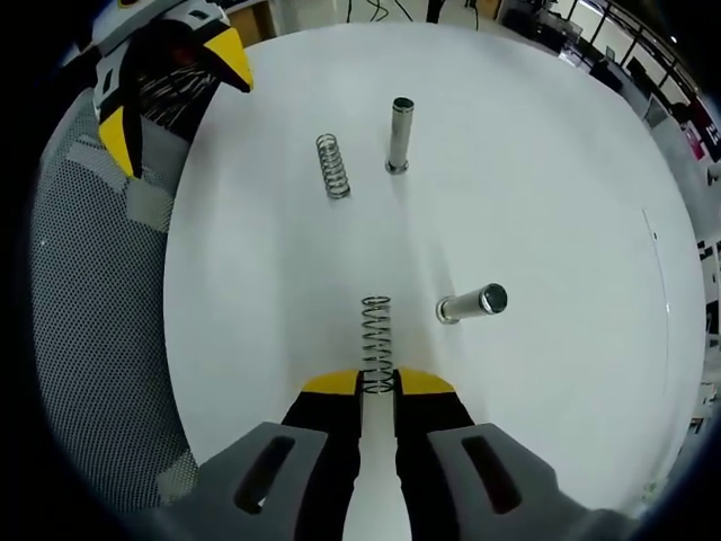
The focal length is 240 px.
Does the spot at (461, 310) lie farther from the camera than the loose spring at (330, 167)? No
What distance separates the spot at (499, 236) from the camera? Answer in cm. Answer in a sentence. The range from the camera to the spot at (499, 236) is 14.7 centimeters.
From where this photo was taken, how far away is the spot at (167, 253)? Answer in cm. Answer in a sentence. The spot at (167, 253) has a depth from the camera of 15.1 centimeters.
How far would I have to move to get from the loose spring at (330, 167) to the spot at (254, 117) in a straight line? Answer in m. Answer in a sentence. Measured in 3D, the distance from the loose spring at (330, 167) to the spot at (254, 117) is 0.125 meters.
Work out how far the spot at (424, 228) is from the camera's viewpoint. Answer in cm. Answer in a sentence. From the viewpoint of this photo, the spot at (424, 228) is 14.9 centimeters away.
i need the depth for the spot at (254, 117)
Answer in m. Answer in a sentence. The z-distance from the camera to the spot at (254, 117) is 0.187 meters.
